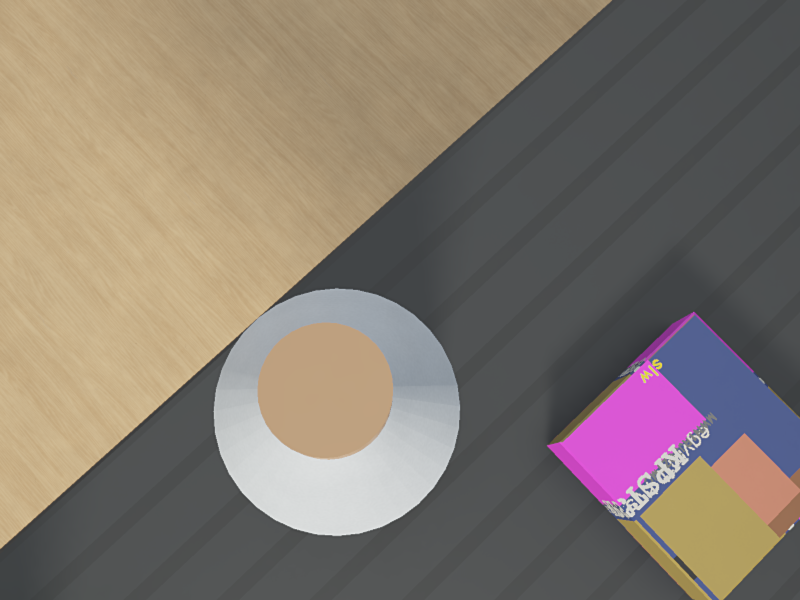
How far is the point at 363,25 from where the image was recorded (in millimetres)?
1411

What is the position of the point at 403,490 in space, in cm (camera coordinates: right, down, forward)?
(0.1, 5.0, 23.9)

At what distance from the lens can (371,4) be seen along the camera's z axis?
1418 mm

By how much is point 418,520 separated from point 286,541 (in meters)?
0.053

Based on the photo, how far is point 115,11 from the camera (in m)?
1.408

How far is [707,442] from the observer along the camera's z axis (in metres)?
0.342

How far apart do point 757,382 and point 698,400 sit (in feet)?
0.079

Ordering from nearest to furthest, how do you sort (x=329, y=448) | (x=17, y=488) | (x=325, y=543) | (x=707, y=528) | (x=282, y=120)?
(x=329, y=448), (x=707, y=528), (x=325, y=543), (x=17, y=488), (x=282, y=120)

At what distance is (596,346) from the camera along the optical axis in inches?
14.83

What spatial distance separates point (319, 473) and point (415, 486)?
3.1 cm

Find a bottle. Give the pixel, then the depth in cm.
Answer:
(336, 412), 20.0 cm

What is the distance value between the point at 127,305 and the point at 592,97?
1.039 meters

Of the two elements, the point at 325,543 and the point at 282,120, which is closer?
the point at 325,543

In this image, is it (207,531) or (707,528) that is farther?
(207,531)

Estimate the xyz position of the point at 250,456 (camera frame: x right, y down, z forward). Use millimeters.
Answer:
(-39, 40, 235)

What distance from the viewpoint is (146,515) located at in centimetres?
36.0

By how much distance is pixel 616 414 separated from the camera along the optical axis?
343mm

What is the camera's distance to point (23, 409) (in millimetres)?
1284
